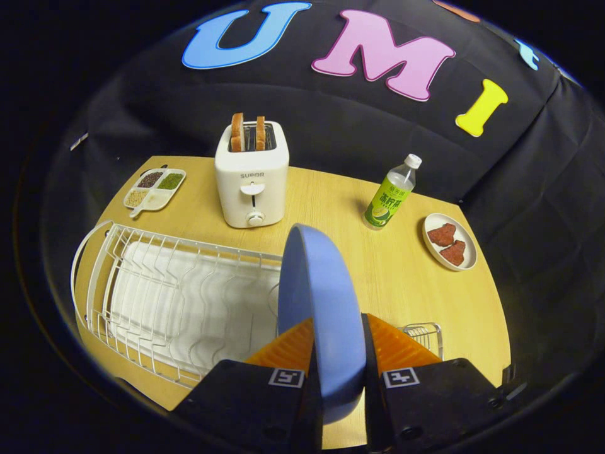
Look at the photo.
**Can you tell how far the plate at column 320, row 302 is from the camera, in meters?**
0.093 meters.

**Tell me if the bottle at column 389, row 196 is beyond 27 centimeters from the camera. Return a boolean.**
True

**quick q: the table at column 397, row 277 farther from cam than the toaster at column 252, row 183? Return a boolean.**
True

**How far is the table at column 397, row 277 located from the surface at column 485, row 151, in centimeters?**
71.5 centimeters.

